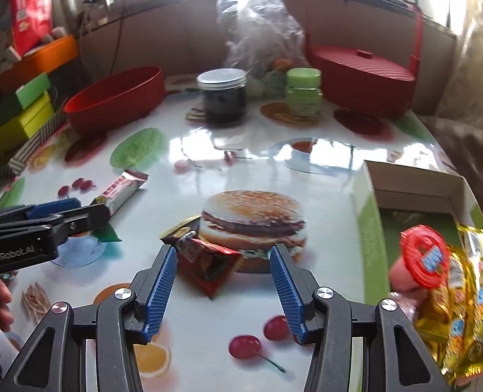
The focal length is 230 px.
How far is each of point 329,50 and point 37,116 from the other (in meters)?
0.640

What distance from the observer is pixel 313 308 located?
73 millimetres

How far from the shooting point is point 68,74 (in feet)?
1.418

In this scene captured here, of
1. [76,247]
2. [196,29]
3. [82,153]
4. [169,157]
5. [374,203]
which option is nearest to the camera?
[374,203]

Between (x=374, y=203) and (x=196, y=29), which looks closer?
(x=374, y=203)

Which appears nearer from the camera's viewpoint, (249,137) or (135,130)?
(249,137)

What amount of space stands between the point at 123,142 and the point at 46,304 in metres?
0.245

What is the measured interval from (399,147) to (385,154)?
39 millimetres

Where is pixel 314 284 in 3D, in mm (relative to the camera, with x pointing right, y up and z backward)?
(31, -36, -85)

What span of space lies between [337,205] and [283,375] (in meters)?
0.148

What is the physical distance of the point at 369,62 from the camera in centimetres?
29.4

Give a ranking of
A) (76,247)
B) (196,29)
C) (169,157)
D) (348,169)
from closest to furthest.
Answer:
(76,247)
(348,169)
(169,157)
(196,29)

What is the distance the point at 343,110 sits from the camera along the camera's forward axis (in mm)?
321

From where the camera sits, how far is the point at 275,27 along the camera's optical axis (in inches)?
11.70

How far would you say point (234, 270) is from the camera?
159 millimetres

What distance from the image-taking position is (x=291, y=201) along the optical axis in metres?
0.203

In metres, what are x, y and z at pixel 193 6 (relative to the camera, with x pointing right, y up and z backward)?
(-0.100, 0.451, -0.384)

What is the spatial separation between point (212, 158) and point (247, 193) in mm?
67

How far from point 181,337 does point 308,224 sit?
13.4 cm

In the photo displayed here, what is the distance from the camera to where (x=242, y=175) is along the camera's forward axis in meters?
0.229

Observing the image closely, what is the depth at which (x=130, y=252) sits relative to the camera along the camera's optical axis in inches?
6.84

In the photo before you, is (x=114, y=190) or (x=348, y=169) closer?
(x=114, y=190)

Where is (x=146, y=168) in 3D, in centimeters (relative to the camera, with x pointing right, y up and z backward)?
(-11.1, 3.3, -24.8)
